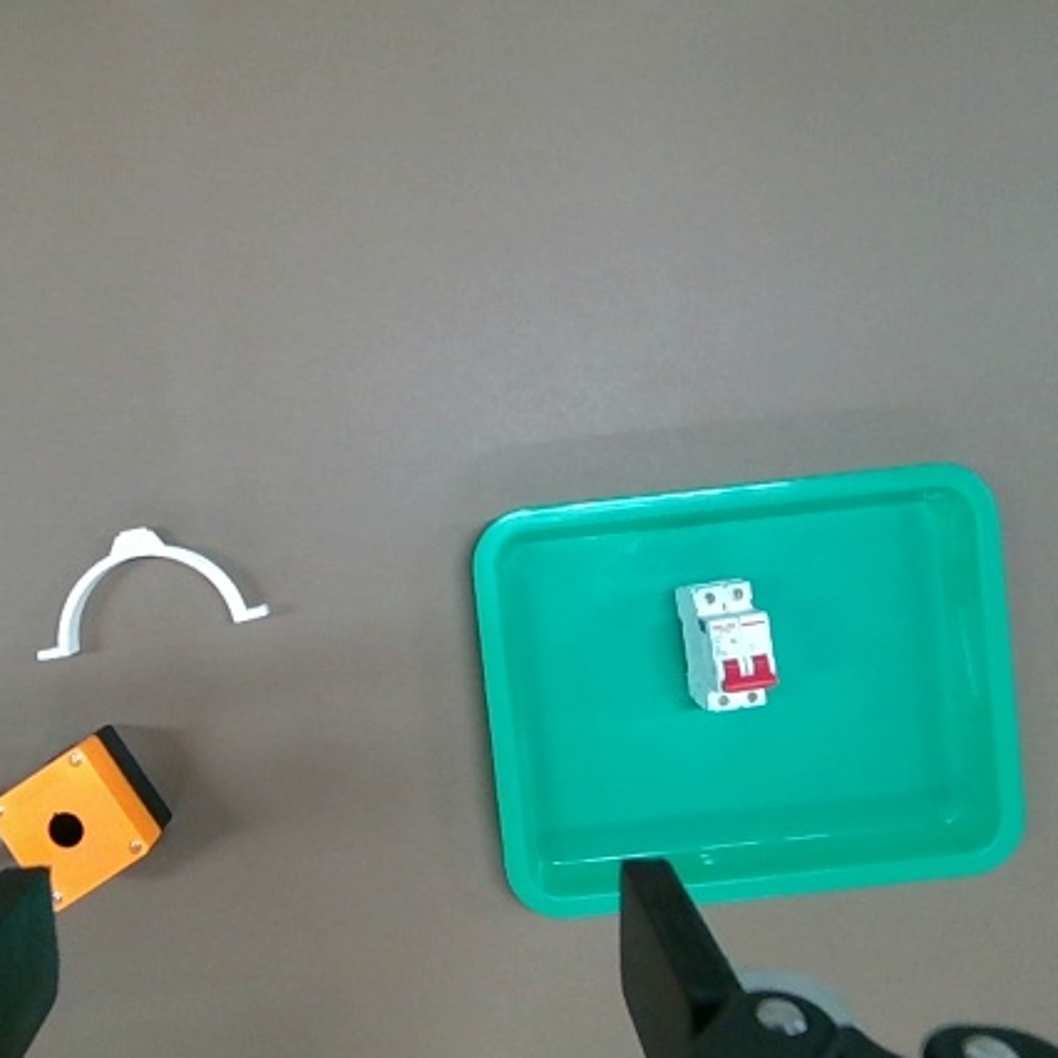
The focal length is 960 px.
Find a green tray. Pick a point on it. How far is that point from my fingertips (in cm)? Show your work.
Where the fingertips would meet: pixel (337, 880), depth ~ 16.4 cm
Green tray: pixel (872, 776), depth ~ 63.1 cm
Ahead = object depth - fingertip depth = 63.1 - 16.4 = 46.7 cm
Right of the fingertips ~ 32.3 cm
Down from the fingertips ~ 10.3 cm
Distance = sqrt(ahead**2 + right**2 + down**2) = sqrt(46.7**2 + 32.3**2 + 10.3**2) = 57.7 cm
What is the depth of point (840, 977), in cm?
63.6
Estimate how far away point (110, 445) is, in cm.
63.3
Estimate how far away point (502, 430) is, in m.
0.63
